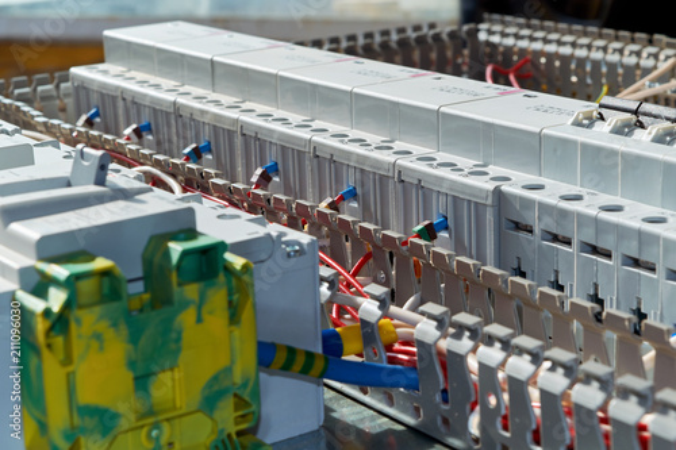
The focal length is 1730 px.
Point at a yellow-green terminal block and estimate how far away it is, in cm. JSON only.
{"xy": [142, 352], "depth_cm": 35.8}
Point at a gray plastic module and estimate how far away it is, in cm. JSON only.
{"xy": [334, 87], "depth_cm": 51.5}
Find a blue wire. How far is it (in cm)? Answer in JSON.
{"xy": [353, 370], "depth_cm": 39.4}
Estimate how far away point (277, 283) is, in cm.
39.3
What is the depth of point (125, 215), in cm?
36.4
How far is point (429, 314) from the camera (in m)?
0.391
